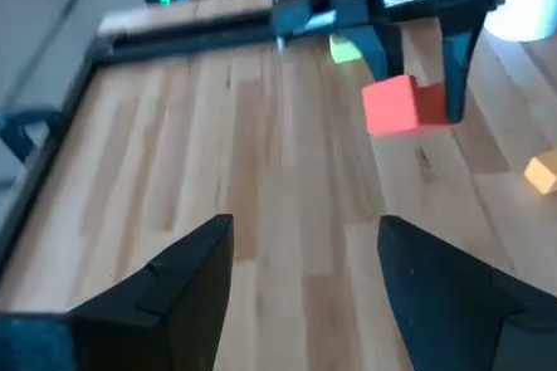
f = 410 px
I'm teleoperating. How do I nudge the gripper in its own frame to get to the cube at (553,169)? 24.8 cm right, then 7.7 cm down, then 25.7 cm forward.
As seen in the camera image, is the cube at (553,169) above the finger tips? Yes.
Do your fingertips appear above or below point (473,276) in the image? Above.
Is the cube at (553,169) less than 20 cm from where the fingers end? No.
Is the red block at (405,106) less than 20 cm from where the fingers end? Yes.
